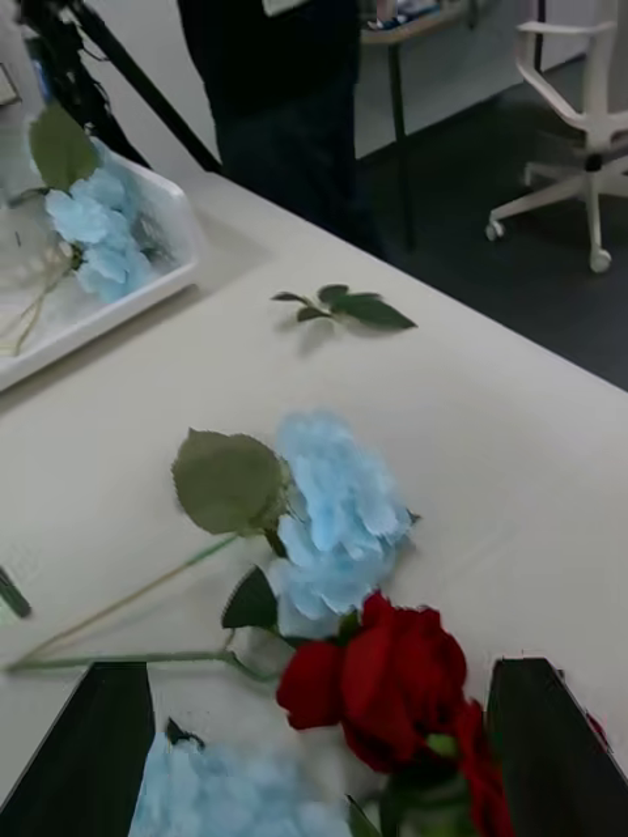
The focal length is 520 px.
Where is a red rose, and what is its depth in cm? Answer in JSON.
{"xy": [398, 682], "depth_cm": 24.9}
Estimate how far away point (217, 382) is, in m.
0.537
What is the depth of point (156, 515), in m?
0.435
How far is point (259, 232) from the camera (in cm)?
74.8
